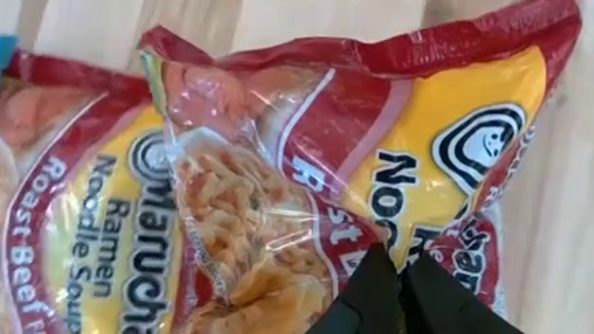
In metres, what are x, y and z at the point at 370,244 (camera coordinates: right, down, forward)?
(0.018, 0.019, 0.105)

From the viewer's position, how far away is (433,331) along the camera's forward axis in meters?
0.06

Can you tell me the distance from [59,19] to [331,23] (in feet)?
0.42

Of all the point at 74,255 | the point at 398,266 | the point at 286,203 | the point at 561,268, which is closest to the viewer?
the point at 398,266

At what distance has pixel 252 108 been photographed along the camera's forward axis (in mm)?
118

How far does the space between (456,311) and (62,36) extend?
0.729 ft

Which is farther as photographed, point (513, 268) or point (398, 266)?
point (513, 268)

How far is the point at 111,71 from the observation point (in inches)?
7.90

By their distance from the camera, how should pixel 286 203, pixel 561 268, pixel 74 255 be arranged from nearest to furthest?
pixel 286 203 < pixel 74 255 < pixel 561 268

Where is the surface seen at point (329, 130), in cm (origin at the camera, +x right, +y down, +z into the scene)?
(0.8, -0.9, 11.0)

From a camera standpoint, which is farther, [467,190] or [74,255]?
[74,255]

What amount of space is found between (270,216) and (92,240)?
0.09m

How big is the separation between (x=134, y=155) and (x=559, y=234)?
7.70 inches

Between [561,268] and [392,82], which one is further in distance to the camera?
[561,268]

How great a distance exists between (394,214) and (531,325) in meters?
0.14

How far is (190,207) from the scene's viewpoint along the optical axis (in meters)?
0.12

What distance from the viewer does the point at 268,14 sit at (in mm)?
219

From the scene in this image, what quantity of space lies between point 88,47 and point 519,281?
0.768 feet

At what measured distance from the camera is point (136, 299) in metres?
0.17

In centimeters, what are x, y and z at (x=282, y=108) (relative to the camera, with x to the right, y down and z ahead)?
(-0.3, -1.5, 11.4)

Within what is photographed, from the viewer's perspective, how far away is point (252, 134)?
4.63 inches

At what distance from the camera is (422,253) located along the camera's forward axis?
98 mm

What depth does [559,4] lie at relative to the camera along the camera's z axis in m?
0.11
